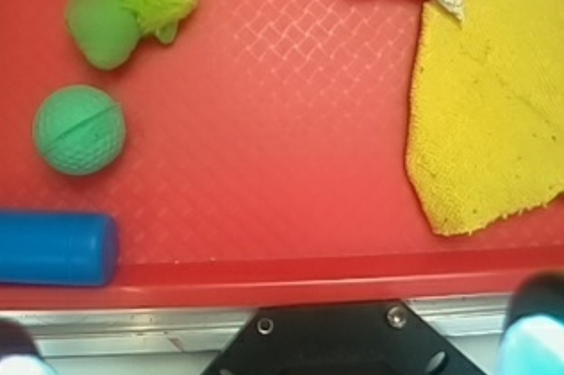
I'd like to know the width of the green ball at (81, 129).
(1) 5.7 cm
(2) 3.8 cm
Answer:
2
Depth to the green ball at (81, 129), please.
(1) 88.6 cm
(2) 58.0 cm
(3) 37.9 cm
(4) 24.8 cm
Answer:
4
